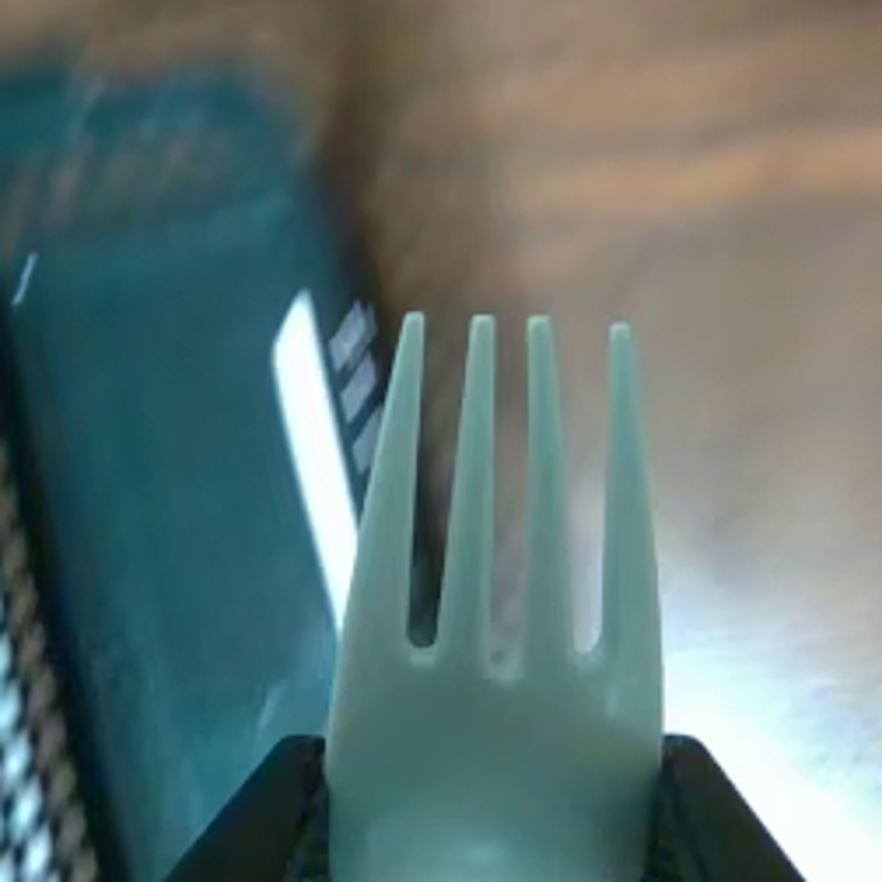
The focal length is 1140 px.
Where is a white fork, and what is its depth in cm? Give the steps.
Position in the image: (495, 764)
Opposite edges: (340, 645), (659, 654)
Span in the image = √((659 - 340)² + (654 - 645)²) = 319 px
True span ≈ 2.4 cm
Distance = focal length · true span / span in the image = 1140 · 2.4 / 319 = 8.6 cm
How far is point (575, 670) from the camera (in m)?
0.085
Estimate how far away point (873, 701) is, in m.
0.283
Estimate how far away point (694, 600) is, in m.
0.290
